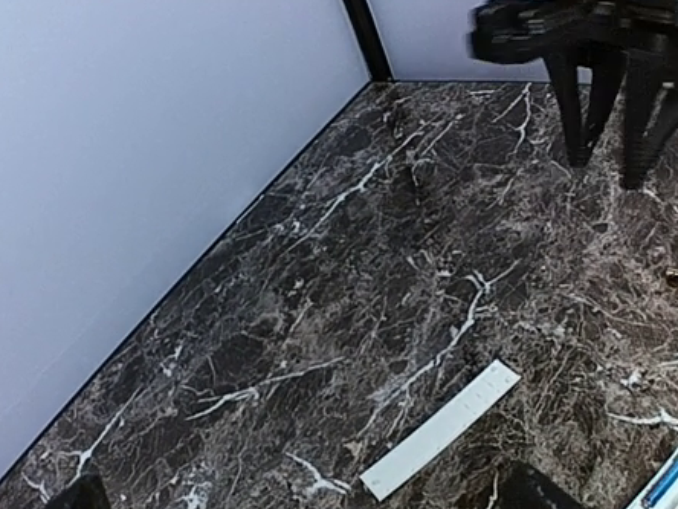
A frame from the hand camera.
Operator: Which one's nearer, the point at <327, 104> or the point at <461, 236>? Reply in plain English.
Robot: Comparing the point at <327, 104> with the point at <461, 236>, the nearer to the camera is the point at <461, 236>.
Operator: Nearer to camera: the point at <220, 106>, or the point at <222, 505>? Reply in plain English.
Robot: The point at <220, 106> and the point at <222, 505> differ in depth, and the closer of them is the point at <222, 505>.
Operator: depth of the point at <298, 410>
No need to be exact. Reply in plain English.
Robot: The point at <298, 410> appears at a camera distance of 46 centimeters.
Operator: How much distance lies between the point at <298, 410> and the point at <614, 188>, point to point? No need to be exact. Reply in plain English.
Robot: The 3D distance between the point at <298, 410> and the point at <614, 188> comes to 40 centimeters.
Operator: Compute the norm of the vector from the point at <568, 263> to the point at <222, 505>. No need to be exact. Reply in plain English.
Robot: The straight-line distance between the point at <568, 263> and the point at <222, 505> is 38 centimeters.
